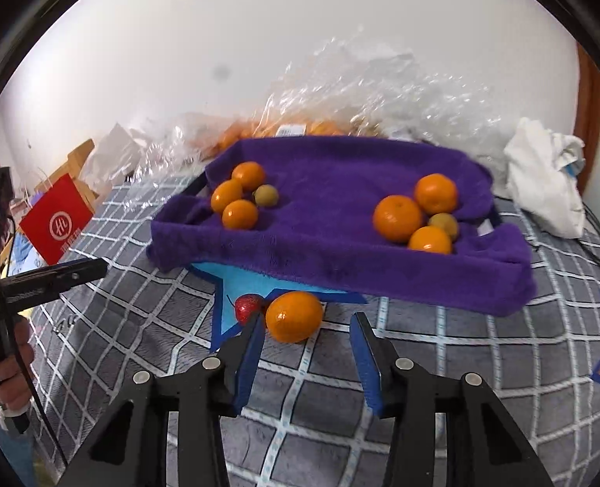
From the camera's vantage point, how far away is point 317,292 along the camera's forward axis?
170mm

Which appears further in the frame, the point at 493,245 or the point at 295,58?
the point at 295,58

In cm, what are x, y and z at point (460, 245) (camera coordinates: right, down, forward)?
(13.7, 0.0, 17.3)

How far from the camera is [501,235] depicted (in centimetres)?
14.4

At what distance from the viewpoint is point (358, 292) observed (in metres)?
0.165

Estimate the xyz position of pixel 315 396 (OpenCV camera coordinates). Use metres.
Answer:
(0.008, 0.086, 0.116)

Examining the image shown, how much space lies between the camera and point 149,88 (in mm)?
448

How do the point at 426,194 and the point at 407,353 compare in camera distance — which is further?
the point at 426,194

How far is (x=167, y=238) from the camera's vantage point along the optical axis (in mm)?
197

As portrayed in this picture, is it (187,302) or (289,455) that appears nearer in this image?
(289,455)

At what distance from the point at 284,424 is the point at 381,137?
349 millimetres

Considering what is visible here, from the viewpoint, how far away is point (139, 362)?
135mm

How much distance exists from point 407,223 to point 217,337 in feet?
0.542

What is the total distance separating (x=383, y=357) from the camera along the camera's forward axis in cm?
7.4

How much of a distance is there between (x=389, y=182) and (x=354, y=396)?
225 millimetres

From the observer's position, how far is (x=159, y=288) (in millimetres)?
190

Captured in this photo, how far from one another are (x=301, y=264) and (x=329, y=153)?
0.199m

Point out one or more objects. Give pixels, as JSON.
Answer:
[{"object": "red fruit", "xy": [247, 306]}]
